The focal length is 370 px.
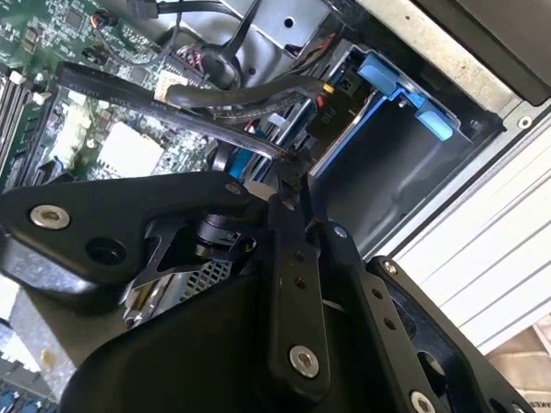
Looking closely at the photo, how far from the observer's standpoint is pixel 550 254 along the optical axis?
0.352 meters

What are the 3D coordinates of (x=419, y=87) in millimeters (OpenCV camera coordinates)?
(59, -49, 148)

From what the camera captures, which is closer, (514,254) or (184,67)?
(184,67)

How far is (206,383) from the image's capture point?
6.1 centimetres

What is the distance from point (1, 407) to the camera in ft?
1.038

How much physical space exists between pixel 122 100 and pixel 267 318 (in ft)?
0.371

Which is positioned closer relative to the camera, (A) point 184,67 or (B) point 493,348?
(A) point 184,67

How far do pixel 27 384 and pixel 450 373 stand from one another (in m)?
0.362

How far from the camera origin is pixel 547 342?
0.550 metres

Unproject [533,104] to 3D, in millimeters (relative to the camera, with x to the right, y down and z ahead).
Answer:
(97, -38, 133)

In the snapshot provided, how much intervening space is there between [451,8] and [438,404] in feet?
0.398

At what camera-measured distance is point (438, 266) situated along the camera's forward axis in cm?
37.1

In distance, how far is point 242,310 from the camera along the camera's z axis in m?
0.079

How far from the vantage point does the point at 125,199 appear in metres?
0.084

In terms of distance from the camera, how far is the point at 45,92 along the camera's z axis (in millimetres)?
293

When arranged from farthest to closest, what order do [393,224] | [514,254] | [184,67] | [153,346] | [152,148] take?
[514,254], [152,148], [184,67], [393,224], [153,346]
